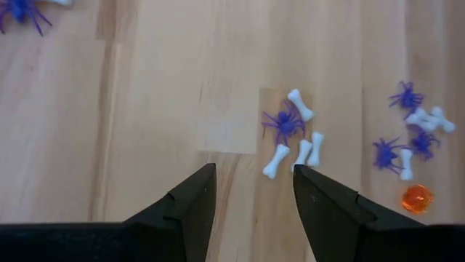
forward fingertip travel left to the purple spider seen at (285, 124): 6.6 cm
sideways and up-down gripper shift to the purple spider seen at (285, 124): 2.7 cm to the right, 0.3 cm up
